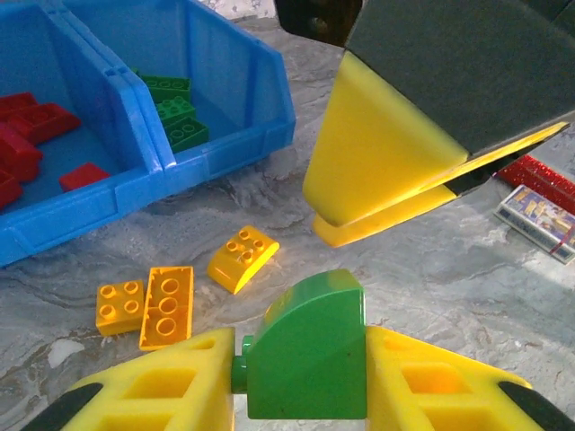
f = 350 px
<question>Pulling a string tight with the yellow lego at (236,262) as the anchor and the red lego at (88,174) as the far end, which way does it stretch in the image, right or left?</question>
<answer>Left.</answer>
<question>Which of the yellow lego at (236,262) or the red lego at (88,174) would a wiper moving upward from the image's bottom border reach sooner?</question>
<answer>The yellow lego.</answer>
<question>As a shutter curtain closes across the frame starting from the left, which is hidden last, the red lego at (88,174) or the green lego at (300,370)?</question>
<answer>The green lego.</answer>
